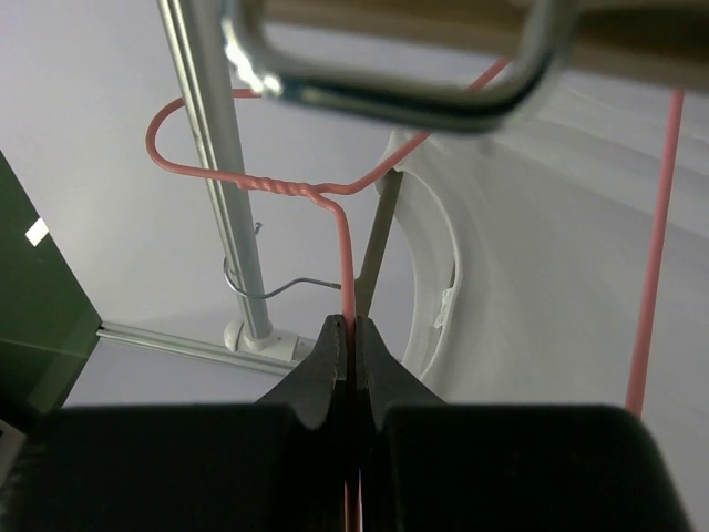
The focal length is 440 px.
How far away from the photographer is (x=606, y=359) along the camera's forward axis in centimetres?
26.9

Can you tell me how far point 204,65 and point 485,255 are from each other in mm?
188

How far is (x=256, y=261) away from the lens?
27.7cm

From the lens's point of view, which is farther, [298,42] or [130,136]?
[130,136]

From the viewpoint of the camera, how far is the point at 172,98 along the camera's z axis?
1.558ft

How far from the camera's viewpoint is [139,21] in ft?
1.360

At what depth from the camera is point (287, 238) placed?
62.6 centimetres

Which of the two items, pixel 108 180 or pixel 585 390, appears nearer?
pixel 585 390

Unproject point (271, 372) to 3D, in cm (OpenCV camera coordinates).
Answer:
(-18.8, 22.1, 93.7)

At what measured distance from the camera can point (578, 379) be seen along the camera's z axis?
26.3 cm

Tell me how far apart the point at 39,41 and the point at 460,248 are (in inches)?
19.23

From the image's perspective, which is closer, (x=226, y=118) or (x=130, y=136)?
(x=226, y=118)

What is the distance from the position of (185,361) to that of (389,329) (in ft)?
1.567

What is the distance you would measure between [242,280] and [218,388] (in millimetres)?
695

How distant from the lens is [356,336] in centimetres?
12.3

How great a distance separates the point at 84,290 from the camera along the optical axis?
0.852 metres

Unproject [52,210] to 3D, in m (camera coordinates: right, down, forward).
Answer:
(-0.475, -0.094, 0.665)
